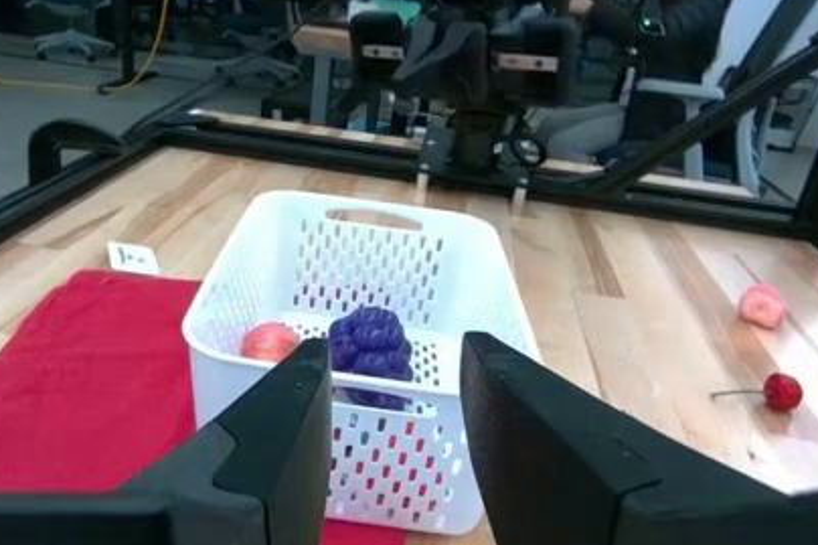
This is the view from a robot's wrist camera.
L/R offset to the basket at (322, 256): left: 19 mm
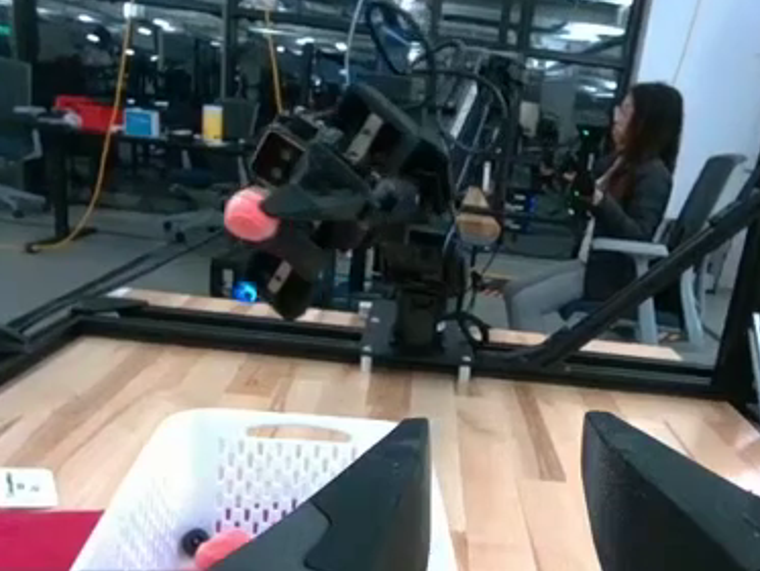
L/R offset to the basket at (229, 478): left: 147 mm
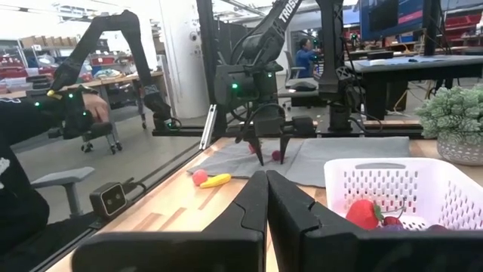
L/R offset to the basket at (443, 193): right: 238 mm
